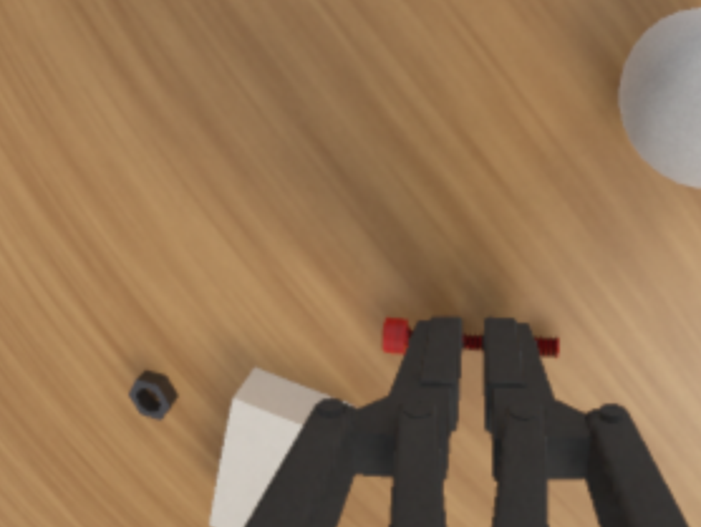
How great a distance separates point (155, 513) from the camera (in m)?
0.21

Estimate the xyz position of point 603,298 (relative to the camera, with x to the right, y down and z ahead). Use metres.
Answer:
(0.063, 0.010, 0.146)

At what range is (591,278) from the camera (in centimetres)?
14.4

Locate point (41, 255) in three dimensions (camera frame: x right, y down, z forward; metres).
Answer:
(-0.098, 0.001, 0.179)

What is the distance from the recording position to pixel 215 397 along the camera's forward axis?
18.0 centimetres

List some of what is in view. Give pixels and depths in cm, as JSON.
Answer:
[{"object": "bolt", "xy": [472, 341], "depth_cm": 15.0}, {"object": "nut", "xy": [150, 399], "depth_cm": 18.4}, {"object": "block", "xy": [258, 445], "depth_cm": 16.1}]

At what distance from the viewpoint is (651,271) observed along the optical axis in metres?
0.14

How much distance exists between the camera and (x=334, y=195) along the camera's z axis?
5.96 inches

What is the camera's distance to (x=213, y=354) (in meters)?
0.17

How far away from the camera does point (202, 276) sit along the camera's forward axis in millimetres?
167

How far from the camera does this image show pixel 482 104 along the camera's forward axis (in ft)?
0.45
